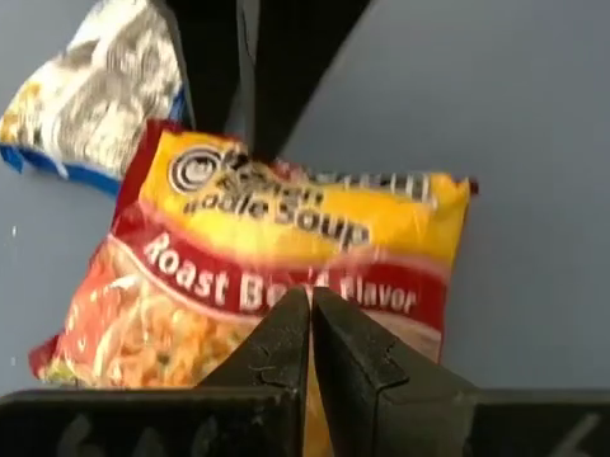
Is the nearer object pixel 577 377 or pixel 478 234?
pixel 577 377

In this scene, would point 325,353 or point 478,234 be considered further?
point 478,234

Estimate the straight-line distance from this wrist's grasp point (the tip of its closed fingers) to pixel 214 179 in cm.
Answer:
5.1

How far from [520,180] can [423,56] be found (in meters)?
0.08

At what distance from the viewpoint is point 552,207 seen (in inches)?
6.15

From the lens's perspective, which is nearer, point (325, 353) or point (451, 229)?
point (325, 353)

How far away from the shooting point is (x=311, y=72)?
0.13 metres

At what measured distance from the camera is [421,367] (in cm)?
6.5

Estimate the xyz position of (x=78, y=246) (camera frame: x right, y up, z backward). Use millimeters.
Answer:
(-111, -9, -192)

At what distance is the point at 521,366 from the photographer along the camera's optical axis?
134 mm

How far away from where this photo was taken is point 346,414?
0.240ft

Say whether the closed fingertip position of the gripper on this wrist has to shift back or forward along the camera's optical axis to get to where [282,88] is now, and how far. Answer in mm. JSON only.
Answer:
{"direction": "forward", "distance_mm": 19}

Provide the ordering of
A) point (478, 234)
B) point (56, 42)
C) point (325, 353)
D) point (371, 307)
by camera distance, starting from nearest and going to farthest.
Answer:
point (325, 353) < point (371, 307) < point (478, 234) < point (56, 42)

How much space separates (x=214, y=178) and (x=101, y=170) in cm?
8.8

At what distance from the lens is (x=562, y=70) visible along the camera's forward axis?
0.599ft

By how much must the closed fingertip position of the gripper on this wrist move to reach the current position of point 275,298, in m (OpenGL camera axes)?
(-0.009, 0.002, 0.003)

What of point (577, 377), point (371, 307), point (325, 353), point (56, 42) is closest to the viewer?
point (325, 353)

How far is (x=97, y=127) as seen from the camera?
19.0 cm

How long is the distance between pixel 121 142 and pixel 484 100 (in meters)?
0.16

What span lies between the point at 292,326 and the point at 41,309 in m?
0.16

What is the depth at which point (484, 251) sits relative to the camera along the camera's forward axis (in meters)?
0.15

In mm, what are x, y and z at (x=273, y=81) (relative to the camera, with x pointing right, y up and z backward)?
(-10, 45, -126)

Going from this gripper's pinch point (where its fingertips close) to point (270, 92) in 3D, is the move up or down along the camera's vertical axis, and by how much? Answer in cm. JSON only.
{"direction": "up", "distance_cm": 6.3}

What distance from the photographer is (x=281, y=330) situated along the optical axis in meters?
0.08

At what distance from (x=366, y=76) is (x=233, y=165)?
103 mm

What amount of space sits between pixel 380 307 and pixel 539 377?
2.56 inches

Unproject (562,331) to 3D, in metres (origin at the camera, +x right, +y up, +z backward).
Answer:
(0.082, -0.033, -0.137)
